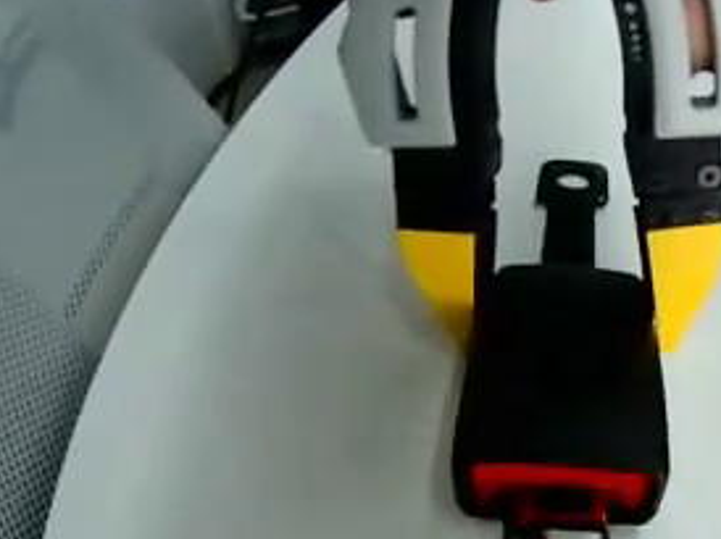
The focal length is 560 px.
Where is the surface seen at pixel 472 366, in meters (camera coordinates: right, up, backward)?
(0.028, -0.024, -0.134)

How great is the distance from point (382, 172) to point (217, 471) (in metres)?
0.144

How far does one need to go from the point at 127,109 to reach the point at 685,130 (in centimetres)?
26.8

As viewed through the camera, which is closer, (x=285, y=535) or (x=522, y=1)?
(x=285, y=535)

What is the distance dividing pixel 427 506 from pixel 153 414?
0.107 metres

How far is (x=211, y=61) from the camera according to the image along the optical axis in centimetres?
212.9

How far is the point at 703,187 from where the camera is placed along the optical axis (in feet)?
0.361

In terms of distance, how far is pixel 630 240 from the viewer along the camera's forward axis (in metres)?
0.187

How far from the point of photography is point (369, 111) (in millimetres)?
135

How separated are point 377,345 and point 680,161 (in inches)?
4.27

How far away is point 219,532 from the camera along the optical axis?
5.90 inches

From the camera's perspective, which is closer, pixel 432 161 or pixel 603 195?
pixel 432 161

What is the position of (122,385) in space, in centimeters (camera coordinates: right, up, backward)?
(-9.6, -3.8, -20.3)

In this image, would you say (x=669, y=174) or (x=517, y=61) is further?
(x=517, y=61)

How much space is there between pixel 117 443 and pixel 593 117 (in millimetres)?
250

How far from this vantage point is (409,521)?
137 millimetres

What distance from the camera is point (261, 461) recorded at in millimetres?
162

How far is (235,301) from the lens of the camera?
0.215 meters

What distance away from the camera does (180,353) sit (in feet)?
0.670

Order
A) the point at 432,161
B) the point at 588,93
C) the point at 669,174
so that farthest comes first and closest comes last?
the point at 588,93, the point at 432,161, the point at 669,174

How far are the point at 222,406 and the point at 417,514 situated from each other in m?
0.078

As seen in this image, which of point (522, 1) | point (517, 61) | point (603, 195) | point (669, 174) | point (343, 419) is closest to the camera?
point (669, 174)

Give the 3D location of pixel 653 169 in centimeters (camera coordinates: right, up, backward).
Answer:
(6.3, 2.5, -11.3)
